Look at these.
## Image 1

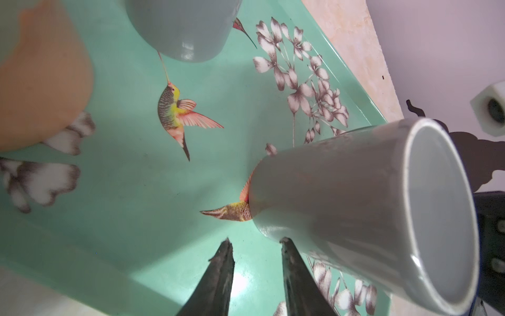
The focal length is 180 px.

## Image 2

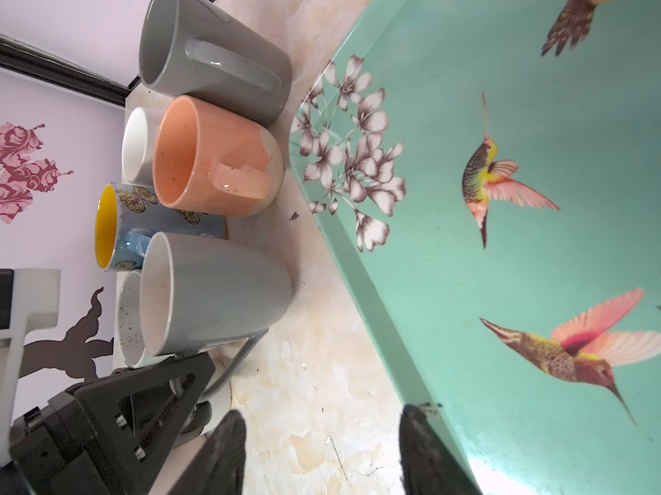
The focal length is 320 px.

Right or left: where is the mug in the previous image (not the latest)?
Right
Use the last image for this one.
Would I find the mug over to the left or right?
Left
